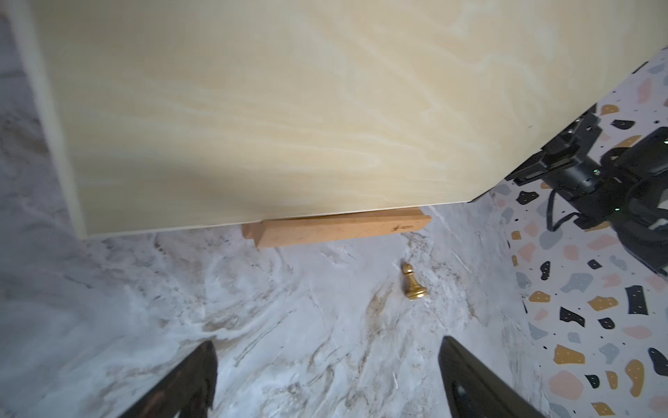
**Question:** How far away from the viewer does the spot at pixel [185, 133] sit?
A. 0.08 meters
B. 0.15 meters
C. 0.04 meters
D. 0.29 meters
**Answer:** A. 0.08 meters

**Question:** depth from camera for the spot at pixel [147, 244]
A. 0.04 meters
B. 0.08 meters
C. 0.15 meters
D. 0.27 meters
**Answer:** C. 0.15 meters

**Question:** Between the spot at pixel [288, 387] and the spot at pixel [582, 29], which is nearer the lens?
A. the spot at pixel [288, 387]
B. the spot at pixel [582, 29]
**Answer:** B. the spot at pixel [582, 29]

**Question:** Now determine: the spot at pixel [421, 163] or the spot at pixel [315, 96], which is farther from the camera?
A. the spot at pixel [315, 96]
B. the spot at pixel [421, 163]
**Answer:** B. the spot at pixel [421, 163]

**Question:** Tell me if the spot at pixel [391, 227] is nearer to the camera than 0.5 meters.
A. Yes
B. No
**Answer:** A. Yes

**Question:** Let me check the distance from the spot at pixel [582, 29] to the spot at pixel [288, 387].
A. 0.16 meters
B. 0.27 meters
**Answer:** B. 0.27 meters

